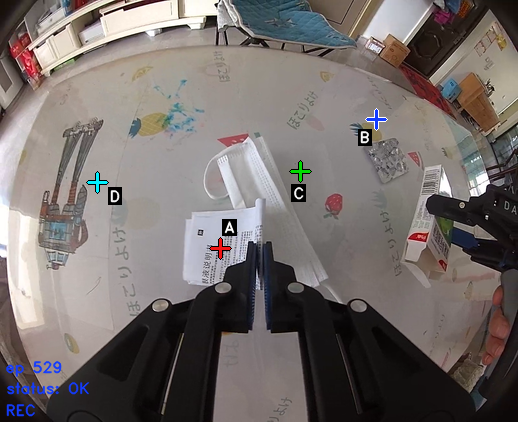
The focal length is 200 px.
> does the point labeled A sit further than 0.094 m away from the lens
Yes.
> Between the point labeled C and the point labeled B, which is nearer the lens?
The point labeled C.
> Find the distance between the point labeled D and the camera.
0.148 m.
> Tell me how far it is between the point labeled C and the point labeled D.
0.204 m.
